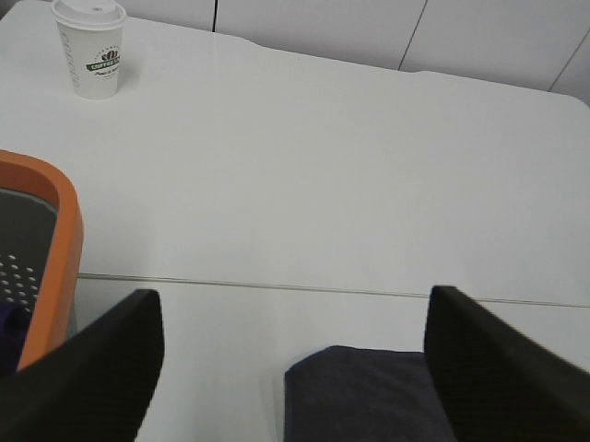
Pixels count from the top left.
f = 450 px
### Which has more distance from the camera: the spot at pixel (442, 63) or the spot at pixel (167, 313)?
A. the spot at pixel (167, 313) B. the spot at pixel (442, 63)
B

### is the spot at pixel (37, 98) closer than 1.1 m to the camera
A. No B. Yes
B

### The spot at pixel (228, 295): more than 0.2 m from the lens or not?
A. No B. Yes
B

### Report the depth value at the spot at pixel (282, 385).
A. 0.408 m B. 0.205 m C. 0.103 m
A

### If I'm looking through this camera, how far away is the spot at pixel (335, 225)?
A. 0.302 m B. 1.092 m C. 0.574 m
C

